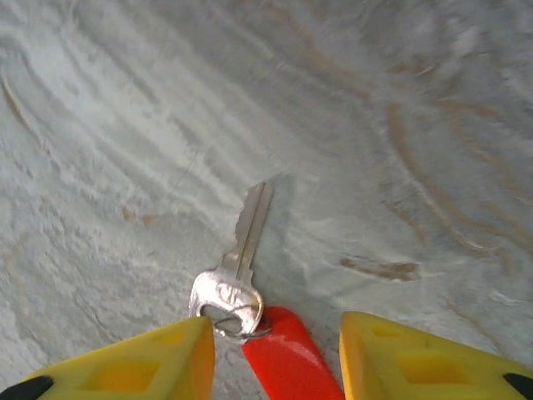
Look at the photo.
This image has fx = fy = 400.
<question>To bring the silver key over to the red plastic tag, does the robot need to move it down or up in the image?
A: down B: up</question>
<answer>A</answer>
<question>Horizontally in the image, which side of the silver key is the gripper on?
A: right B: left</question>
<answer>A</answer>
